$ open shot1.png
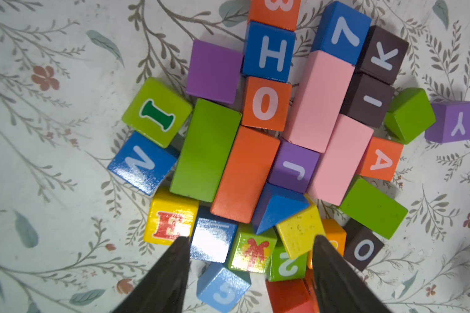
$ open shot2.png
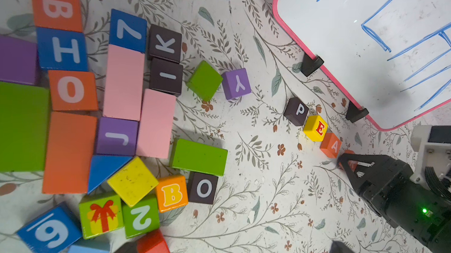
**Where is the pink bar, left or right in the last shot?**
left

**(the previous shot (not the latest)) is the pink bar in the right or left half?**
right

